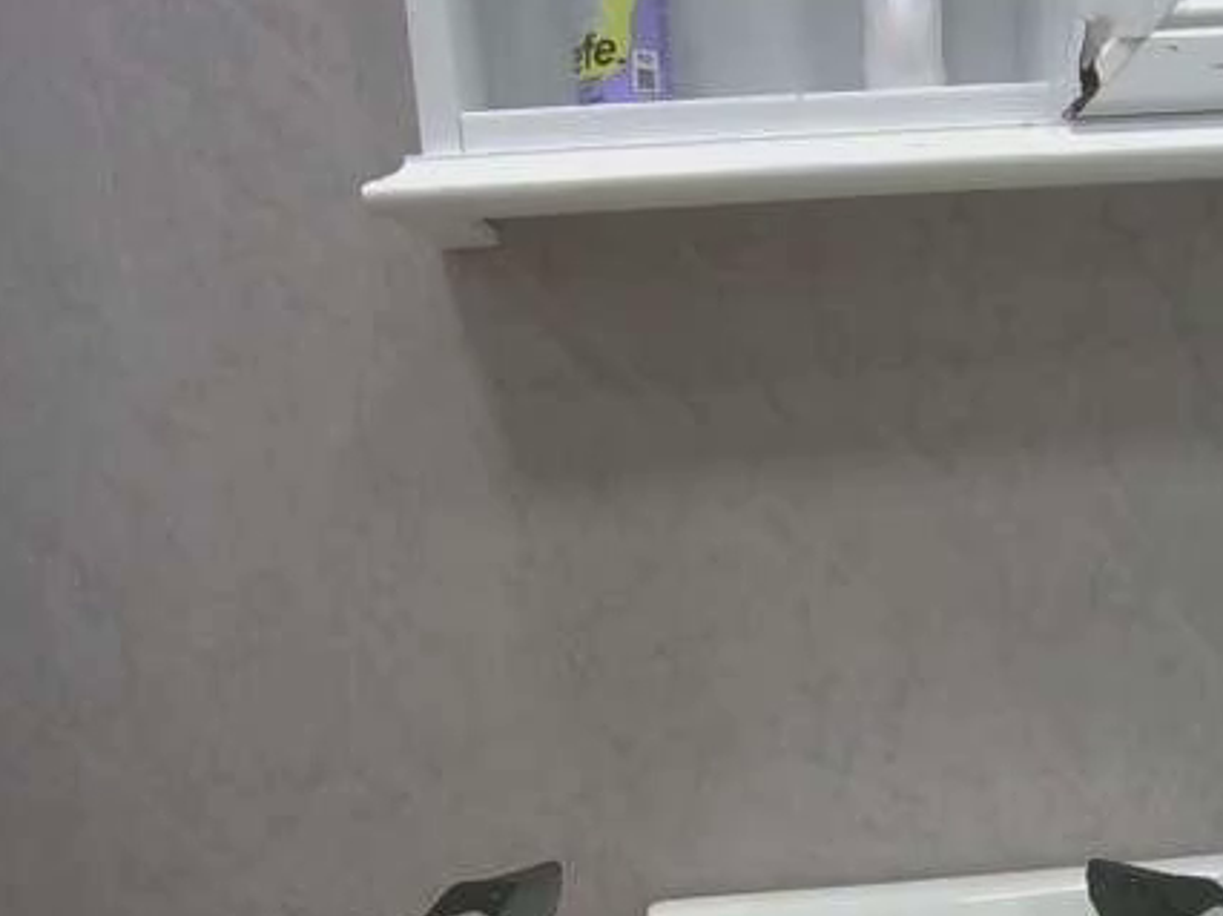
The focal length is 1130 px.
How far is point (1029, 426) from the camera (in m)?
0.607
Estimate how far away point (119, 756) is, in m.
0.626
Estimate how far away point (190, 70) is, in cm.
55.8
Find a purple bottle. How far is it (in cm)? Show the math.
Position in the image: (621, 64)
Edge pixels: (576, 12), (665, 7)
Apparent size = √((665 - 576)² + (12 - 7)²) = 89 px
True size ≈ 3.9 cm
Distance = focal length · true size / apparent size = 1130 · 3.9 / 89 = 49.5 cm
